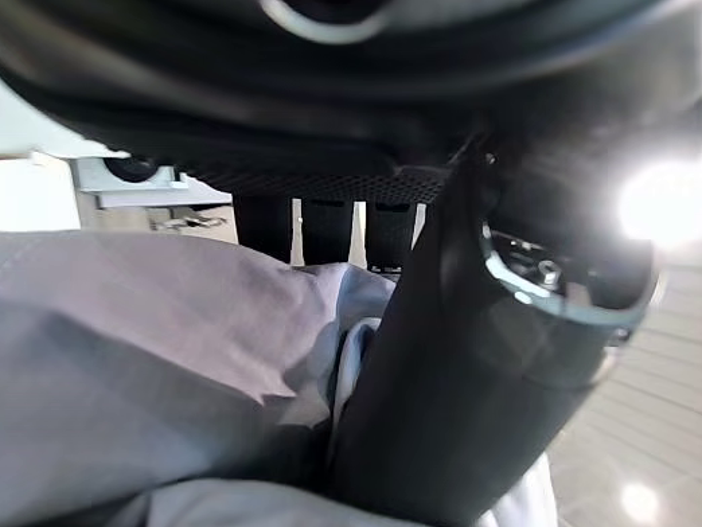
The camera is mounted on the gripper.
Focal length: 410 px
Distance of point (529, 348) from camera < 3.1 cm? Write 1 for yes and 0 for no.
0
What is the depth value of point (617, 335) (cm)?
6.5
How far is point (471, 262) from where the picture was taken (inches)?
2.6
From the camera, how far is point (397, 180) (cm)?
9.9
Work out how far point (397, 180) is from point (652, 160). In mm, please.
51
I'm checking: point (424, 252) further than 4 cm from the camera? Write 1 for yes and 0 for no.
1
